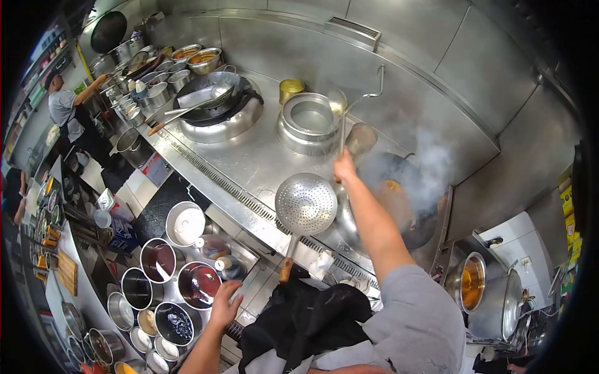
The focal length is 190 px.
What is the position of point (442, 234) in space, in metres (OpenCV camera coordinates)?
(0.828, 0.254, 0.823)

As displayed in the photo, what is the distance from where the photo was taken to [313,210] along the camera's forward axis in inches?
32.07

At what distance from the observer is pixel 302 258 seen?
0.707 m

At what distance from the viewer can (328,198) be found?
813 mm

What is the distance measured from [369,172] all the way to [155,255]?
3.284ft

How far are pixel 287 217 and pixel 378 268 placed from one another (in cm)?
48.1

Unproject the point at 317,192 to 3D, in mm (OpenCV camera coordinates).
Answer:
(94, 14, 824)

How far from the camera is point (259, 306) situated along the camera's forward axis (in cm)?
125.3

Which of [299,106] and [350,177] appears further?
[299,106]

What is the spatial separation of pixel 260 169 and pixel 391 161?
2.081 ft

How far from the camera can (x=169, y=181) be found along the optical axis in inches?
64.33

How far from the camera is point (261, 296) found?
4.265ft

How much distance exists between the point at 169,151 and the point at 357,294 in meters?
1.037

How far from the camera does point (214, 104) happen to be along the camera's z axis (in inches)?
34.31

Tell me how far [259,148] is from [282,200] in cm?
34.9

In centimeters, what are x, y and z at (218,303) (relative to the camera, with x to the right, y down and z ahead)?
(-19.9, 29.7, 40.4)

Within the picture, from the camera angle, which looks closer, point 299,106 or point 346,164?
point 346,164

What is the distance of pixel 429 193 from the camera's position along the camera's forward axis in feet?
2.290

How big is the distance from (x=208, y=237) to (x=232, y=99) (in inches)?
32.86

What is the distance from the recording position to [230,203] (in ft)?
2.524
